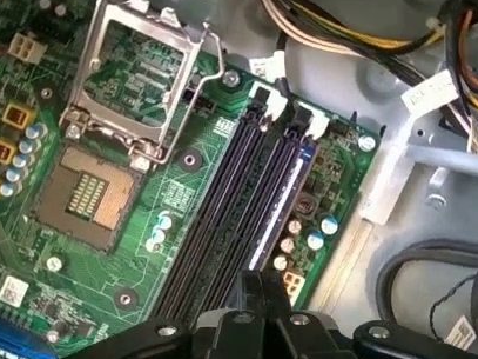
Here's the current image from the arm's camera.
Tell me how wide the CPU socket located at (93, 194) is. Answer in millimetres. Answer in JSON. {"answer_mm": 41}
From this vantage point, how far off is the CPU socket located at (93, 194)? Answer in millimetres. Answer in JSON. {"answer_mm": 223}
